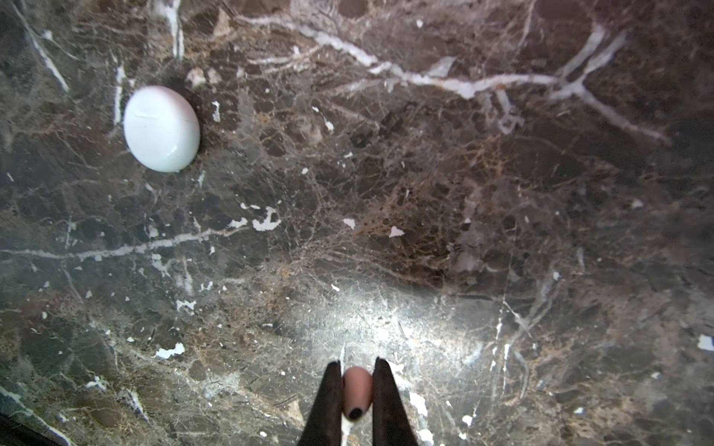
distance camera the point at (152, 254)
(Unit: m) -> 0.194
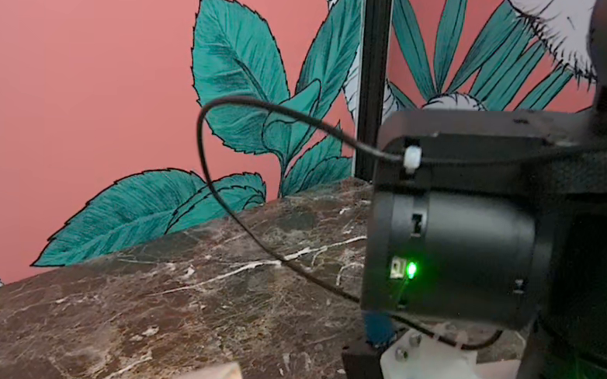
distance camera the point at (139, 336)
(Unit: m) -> 0.454
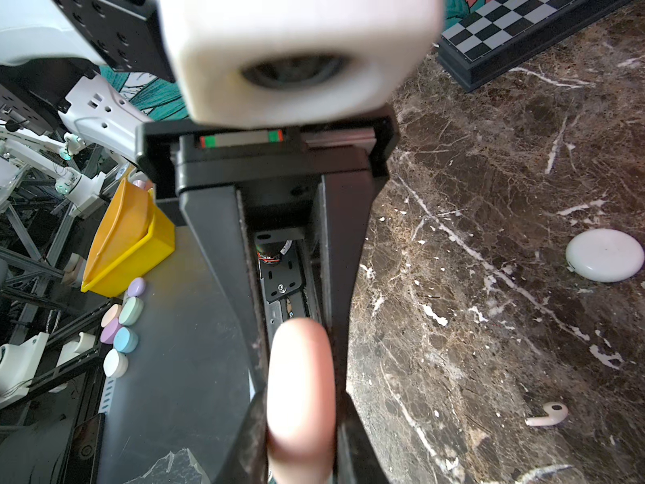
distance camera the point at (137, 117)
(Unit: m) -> 0.320
